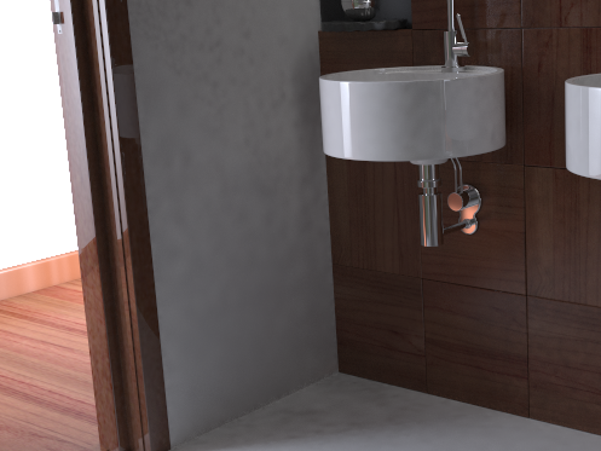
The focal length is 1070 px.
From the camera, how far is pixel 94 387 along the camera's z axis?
2640mm

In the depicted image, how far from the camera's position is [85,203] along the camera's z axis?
2.50 meters

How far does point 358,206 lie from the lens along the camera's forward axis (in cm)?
286

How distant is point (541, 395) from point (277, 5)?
1174 millimetres

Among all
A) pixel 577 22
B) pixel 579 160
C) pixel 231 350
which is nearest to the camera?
pixel 579 160

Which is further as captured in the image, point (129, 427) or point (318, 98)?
point (318, 98)

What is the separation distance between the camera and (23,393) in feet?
10.0

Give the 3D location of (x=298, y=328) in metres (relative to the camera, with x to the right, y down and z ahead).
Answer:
(-0.01, 0.28, 2.90)

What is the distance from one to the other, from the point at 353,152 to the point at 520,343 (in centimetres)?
68

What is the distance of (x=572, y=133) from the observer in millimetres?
1961

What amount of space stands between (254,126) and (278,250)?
1.11 feet

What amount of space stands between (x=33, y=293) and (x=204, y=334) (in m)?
1.64

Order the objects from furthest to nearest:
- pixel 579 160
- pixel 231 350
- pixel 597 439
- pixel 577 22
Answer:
pixel 231 350
pixel 597 439
pixel 577 22
pixel 579 160

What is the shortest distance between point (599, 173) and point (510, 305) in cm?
75

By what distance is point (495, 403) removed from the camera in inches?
105

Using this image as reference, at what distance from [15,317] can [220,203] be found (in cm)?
145

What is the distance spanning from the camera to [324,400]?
2.84 metres

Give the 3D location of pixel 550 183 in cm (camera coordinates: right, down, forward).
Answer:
(58, -10, 243)

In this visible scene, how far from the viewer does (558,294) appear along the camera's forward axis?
248 centimetres

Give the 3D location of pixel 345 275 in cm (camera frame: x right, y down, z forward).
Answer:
(12, 14, 295)

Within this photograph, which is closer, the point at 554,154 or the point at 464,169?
the point at 554,154

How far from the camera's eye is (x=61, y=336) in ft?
11.7

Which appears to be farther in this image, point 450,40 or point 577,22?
point 450,40
